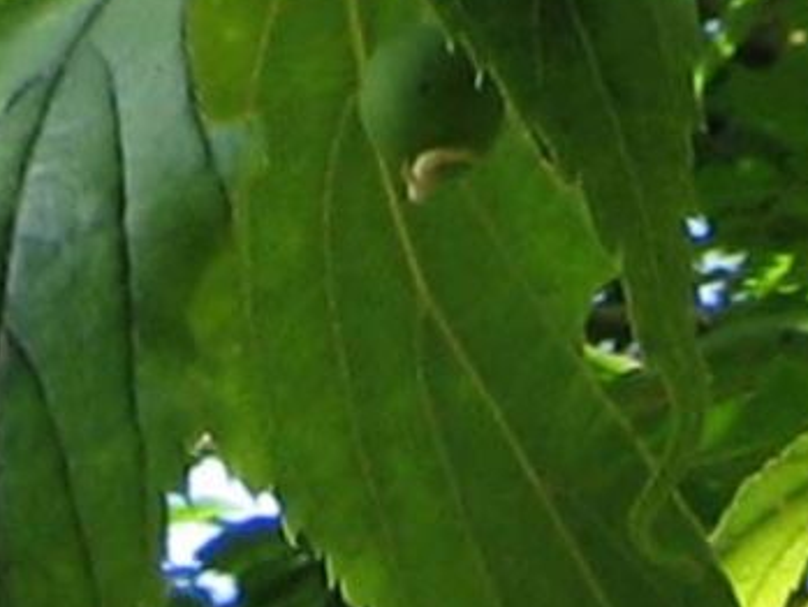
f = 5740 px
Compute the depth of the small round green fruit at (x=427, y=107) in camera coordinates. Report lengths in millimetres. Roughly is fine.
about 416 millimetres
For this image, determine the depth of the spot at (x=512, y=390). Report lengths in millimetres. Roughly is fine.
about 425 millimetres
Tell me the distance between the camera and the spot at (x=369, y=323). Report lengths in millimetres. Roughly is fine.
about 421 millimetres
